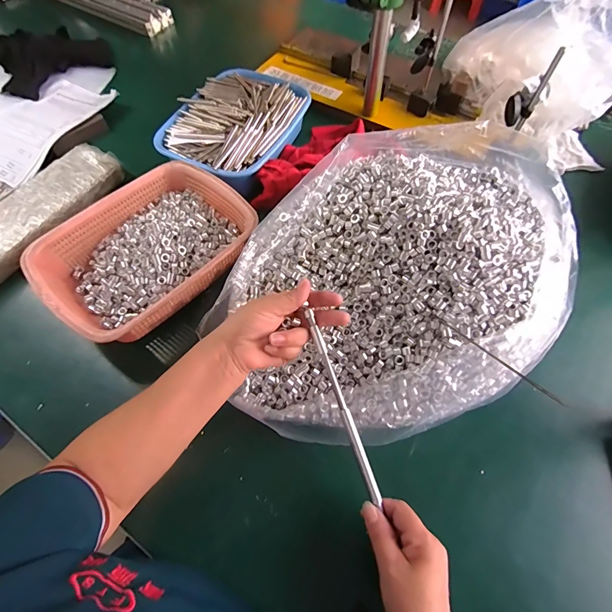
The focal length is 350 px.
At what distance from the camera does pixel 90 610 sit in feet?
0.752

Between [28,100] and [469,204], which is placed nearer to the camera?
[469,204]

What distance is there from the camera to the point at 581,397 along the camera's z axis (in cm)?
46.6

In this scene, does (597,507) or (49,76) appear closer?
(597,507)

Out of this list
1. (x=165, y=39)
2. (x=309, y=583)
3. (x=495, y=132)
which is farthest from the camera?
(x=165, y=39)

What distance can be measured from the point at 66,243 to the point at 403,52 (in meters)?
0.871

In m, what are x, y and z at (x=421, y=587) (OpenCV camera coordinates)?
(0.100, 0.244, 0.302)

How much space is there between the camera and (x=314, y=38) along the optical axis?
82.8 cm

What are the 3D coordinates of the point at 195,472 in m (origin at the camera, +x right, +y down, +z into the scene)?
(-0.134, 0.202, 0.424)

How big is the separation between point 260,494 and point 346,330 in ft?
0.738

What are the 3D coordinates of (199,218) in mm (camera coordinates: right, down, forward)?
(-167, -137, 551)

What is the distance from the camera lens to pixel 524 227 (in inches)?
19.18

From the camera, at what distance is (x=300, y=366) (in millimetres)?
449

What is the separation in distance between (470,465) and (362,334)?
20.4 centimetres

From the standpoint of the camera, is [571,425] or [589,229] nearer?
[571,425]

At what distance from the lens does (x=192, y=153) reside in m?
0.590

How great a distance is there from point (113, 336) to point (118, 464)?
5.89 inches

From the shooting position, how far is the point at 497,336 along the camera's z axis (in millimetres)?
409

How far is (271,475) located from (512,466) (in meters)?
0.286

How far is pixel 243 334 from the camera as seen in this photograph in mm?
369

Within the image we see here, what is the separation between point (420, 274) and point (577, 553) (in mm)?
349

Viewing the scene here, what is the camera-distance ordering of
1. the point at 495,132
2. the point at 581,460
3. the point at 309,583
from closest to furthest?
the point at 309,583 < the point at 581,460 < the point at 495,132

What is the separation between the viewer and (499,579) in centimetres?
37.3
